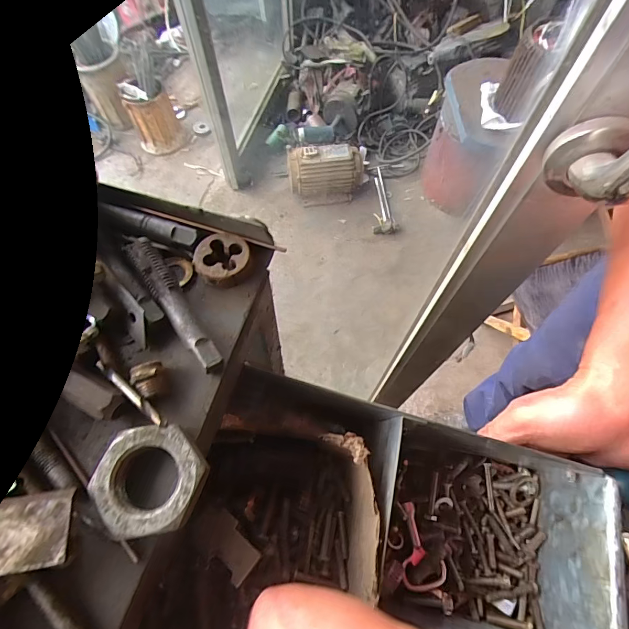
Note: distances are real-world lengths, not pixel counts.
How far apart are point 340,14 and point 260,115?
0.534 m

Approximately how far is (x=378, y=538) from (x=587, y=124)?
9.99 inches

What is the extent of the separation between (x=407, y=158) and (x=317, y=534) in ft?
4.959

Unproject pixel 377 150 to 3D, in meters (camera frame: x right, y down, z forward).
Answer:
(0.250, -0.651, 1.525)

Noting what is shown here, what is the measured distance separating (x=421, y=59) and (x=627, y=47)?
1530mm

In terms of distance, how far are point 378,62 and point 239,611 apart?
169.9cm

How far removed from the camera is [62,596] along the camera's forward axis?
14.3 cm

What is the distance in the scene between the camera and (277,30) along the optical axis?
165.1 centimetres

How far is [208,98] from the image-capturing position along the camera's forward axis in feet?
3.905

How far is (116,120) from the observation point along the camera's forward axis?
5.148 feet

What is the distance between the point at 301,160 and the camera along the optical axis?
131.3cm

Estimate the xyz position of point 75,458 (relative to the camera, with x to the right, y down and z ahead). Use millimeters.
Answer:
(-104, 63, 167)

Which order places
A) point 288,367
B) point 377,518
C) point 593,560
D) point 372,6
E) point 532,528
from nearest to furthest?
1. point 377,518
2. point 593,560
3. point 532,528
4. point 288,367
5. point 372,6

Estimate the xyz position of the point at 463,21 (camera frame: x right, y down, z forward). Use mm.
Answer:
(580, -1144, 1501)

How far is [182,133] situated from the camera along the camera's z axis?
1610 millimetres

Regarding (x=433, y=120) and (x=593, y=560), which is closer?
(x=593, y=560)

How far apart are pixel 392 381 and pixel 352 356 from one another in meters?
0.523

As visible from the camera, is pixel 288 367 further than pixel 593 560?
Yes

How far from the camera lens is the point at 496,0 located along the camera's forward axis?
1.577 meters

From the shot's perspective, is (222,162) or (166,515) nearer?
(166,515)

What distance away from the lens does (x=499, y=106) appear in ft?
3.515

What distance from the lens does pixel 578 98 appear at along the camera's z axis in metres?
0.206

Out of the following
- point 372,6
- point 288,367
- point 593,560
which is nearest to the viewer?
point 593,560
